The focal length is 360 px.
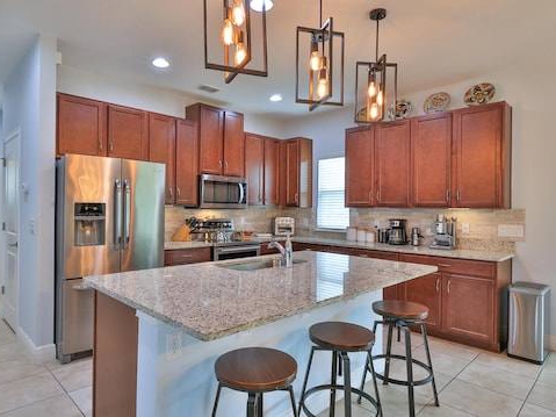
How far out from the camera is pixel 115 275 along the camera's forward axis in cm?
213

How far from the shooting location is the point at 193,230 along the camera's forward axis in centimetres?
459

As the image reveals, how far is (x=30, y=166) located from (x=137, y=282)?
2144 mm

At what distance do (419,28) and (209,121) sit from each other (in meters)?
2.65

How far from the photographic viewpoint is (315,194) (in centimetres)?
560

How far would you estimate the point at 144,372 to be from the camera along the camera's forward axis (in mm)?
1608

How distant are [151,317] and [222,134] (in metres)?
3.53

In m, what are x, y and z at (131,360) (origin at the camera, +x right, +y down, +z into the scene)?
(-0.71, 0.73, 1.72)

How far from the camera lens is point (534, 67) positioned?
143 inches

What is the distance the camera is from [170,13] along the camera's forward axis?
2700mm

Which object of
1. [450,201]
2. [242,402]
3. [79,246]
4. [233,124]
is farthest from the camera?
[233,124]

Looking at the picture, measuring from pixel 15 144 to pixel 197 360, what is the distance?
11.1 feet

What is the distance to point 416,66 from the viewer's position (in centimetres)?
372

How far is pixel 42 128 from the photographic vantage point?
3059 mm

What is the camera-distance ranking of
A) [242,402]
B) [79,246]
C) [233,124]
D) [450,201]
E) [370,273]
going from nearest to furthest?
[242,402]
[370,273]
[79,246]
[450,201]
[233,124]

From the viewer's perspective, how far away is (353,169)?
4.70 metres

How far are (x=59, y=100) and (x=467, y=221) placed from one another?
4408 mm

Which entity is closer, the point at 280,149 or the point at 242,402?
the point at 242,402

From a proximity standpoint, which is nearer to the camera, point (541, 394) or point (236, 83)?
point (541, 394)

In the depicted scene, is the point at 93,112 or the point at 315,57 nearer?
the point at 315,57

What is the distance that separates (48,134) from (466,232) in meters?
4.33

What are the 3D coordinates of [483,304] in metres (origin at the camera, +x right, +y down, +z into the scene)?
(1.93, 0.91, 3.47)

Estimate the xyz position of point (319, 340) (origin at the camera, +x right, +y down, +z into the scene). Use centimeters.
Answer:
(22, 69, 188)
